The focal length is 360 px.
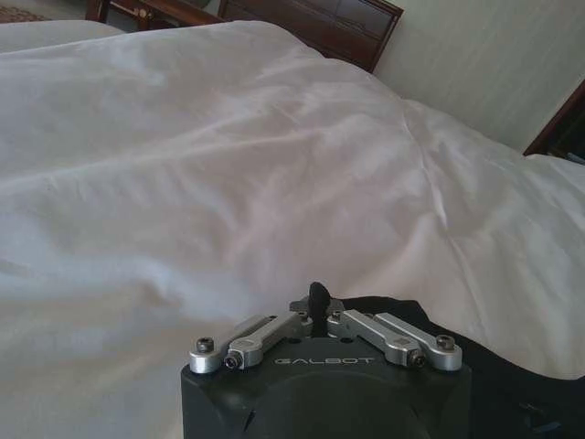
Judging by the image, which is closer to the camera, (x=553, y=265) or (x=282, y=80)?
(x=553, y=265)

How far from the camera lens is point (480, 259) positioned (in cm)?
38.7

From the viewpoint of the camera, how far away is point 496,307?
0.321m

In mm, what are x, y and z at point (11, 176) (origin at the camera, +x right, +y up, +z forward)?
(-164, 28, 208)

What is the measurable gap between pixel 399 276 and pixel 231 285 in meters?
0.148

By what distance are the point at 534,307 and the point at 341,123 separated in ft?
1.244

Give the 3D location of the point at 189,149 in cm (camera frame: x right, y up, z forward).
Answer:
(-9.2, 6.6, 31.6)

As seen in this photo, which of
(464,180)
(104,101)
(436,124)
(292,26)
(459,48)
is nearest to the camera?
(104,101)

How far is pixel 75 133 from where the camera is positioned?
0.271m

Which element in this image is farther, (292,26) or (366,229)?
(292,26)

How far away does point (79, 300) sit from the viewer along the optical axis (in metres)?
0.170

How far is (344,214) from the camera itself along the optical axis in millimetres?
347

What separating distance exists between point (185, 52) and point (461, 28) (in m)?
2.924

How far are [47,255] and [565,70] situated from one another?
3.660 meters

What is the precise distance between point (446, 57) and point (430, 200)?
291.4 cm

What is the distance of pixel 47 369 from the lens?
143mm

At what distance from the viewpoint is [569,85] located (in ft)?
9.348

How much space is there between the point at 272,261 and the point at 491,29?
10.718 feet

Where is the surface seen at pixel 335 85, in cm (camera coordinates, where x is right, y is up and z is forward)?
(9.3, 30.9, 79.9)

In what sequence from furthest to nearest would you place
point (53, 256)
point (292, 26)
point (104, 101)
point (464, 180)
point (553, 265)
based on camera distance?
1. point (292, 26)
2. point (464, 180)
3. point (553, 265)
4. point (104, 101)
5. point (53, 256)

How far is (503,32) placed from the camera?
2724mm

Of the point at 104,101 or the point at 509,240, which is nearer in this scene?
the point at 104,101

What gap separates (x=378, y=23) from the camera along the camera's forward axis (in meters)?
2.379
